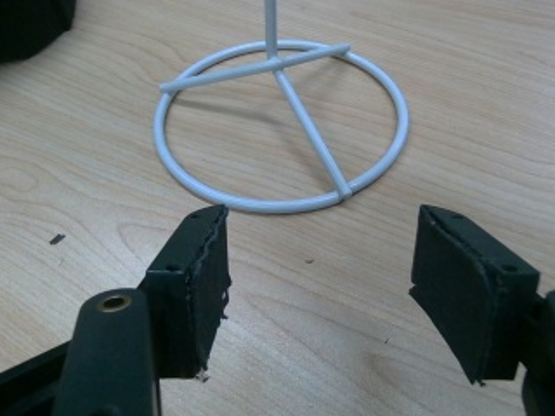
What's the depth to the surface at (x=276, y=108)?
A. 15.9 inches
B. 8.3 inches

B.

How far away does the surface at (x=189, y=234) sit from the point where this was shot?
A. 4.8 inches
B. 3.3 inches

B.

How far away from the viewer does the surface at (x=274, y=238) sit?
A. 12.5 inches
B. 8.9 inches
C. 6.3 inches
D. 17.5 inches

C.

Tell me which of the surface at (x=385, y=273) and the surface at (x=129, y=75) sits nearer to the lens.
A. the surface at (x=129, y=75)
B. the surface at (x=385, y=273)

B.

